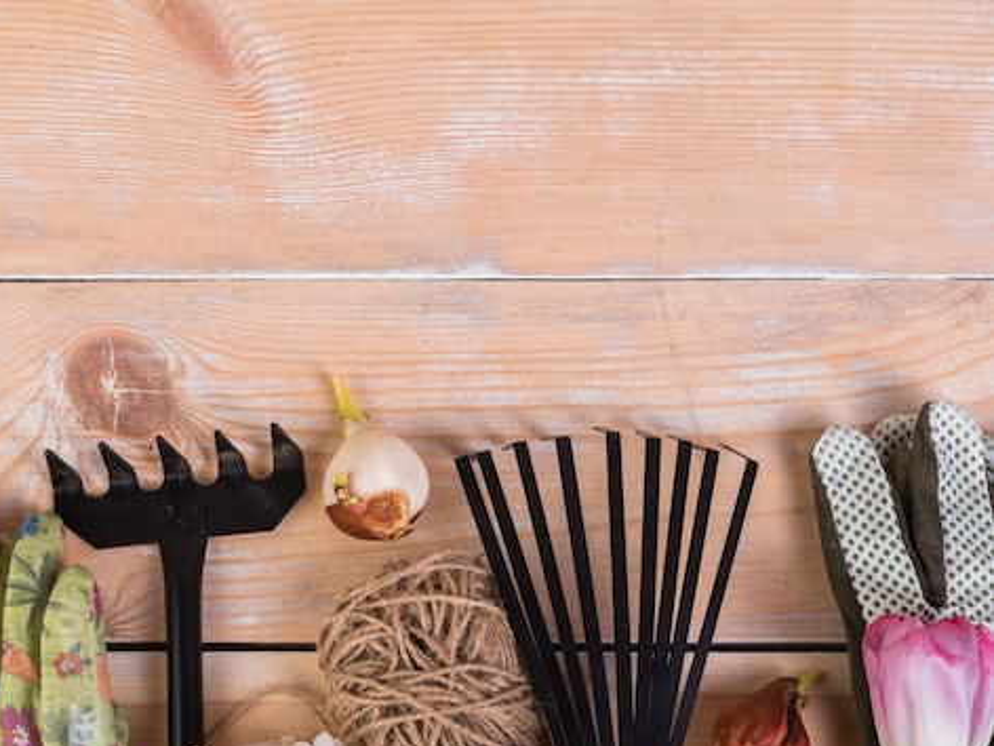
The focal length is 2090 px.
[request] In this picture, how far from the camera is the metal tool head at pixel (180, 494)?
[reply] The metal tool head at pixel (180, 494) sits about 74.3 centimeters away.
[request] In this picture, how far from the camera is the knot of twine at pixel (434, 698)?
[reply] The knot of twine at pixel (434, 698) sits about 70.3 centimeters away.
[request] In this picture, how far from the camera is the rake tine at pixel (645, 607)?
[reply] The rake tine at pixel (645, 607) sits about 72.8 centimeters away.
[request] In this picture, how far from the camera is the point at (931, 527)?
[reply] The point at (931, 527) sits about 72.8 centimeters away.
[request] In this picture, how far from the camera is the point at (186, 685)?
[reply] The point at (186, 685) sits about 72.6 centimeters away.
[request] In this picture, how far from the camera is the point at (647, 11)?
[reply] The point at (647, 11) sits about 76.1 centimeters away.
